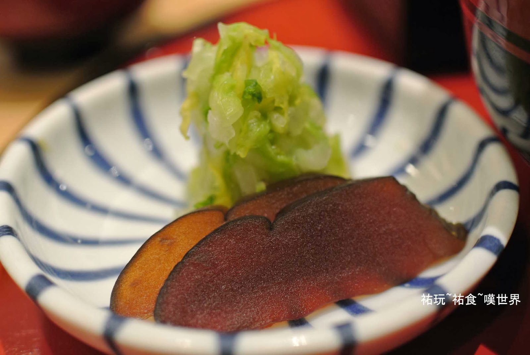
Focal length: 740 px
[INFO] width of the shredded green vegetable in scene: 3 centimeters
[INFO] the shredded green vegetable depth estimate: 14 centimeters
[INFO] point-to-point distance the shredded green vegetable at pixel 252,116–the brown pickled slice at pixel 304,258: 3 centimeters
